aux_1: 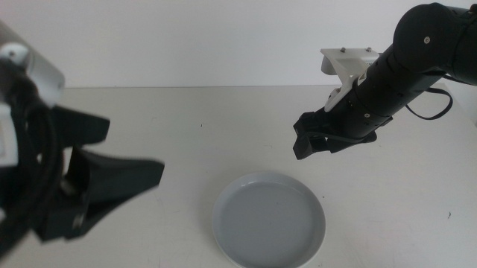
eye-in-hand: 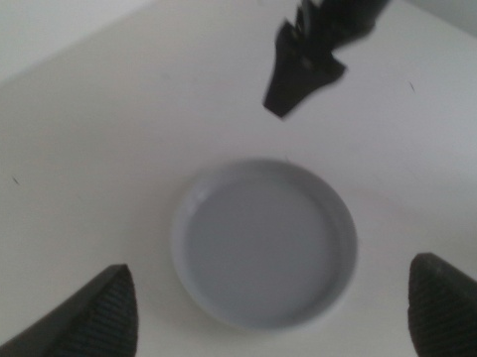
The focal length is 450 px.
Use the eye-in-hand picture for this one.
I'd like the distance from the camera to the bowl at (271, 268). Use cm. Somewhere near 46 centimetres.
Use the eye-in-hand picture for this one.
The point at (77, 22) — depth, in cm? It's 62 centimetres away.
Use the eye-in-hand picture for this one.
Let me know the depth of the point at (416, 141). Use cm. 56 centimetres, roughly.
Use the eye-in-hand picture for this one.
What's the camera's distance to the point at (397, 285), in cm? The camera is 46 centimetres from the point at (397, 285).
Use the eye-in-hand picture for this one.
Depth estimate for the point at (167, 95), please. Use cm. Roughly 64 centimetres.
